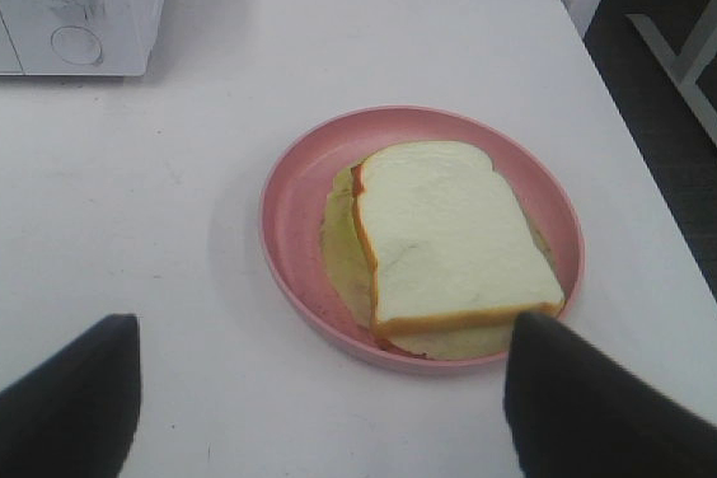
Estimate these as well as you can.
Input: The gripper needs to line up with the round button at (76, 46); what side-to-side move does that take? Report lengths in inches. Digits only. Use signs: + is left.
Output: 7.1
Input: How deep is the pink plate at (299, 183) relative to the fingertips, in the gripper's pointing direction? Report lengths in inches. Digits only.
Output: 12.7
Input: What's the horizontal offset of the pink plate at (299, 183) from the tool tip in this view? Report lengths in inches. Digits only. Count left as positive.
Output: 0.5
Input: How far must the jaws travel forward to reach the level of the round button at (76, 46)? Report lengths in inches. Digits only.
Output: 15.4
